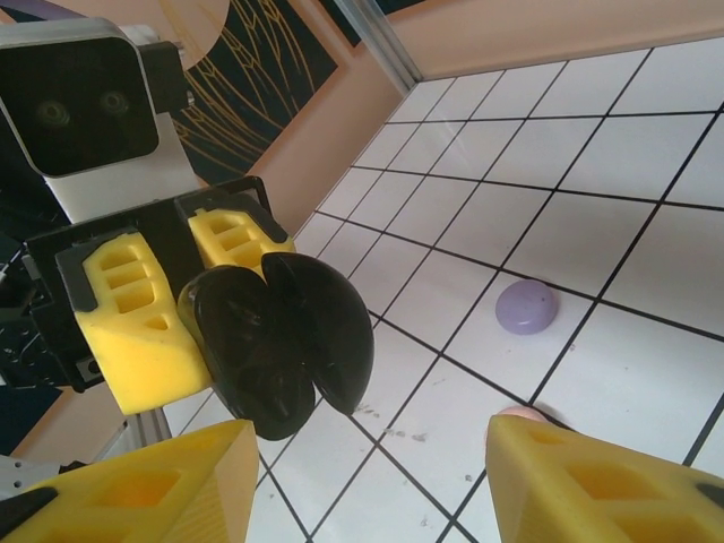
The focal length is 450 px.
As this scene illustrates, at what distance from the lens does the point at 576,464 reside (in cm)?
6.9

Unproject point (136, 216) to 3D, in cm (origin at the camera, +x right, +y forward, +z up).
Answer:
(-8.5, 16.8, 2.3)

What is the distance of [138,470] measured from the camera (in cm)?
7.0

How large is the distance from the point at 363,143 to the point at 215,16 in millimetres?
302

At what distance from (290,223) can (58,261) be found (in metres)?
0.668

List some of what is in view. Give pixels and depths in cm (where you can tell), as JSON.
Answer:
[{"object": "glossy black charging case", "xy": [283, 339], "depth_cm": 11.0}, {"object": "lilac case", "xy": [526, 307], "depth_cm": 36.4}, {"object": "round pink case", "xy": [519, 411]}]

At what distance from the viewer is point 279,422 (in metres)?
0.108

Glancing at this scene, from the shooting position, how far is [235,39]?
0.692 metres

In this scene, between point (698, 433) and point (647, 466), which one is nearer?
point (647, 466)

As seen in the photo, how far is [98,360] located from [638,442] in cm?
30.3

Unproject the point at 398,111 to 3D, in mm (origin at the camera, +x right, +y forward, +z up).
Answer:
(65, 781, 289)

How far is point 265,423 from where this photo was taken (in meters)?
0.108

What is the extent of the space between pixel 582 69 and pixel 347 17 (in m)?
0.427

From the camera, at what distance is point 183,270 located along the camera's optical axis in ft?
0.584

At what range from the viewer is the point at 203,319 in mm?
109

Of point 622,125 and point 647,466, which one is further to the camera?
point 622,125

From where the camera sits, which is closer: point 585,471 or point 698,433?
point 585,471

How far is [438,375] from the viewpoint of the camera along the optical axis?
0.404 metres
